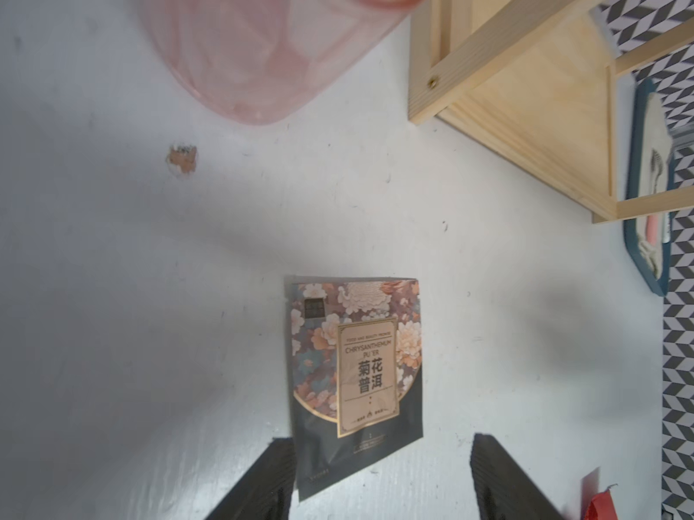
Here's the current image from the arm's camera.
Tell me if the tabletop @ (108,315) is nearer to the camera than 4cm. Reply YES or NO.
NO
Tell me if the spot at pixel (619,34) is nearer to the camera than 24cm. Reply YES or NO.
NO
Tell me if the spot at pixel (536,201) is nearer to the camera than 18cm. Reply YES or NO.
NO
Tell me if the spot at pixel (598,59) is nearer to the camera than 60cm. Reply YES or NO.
YES
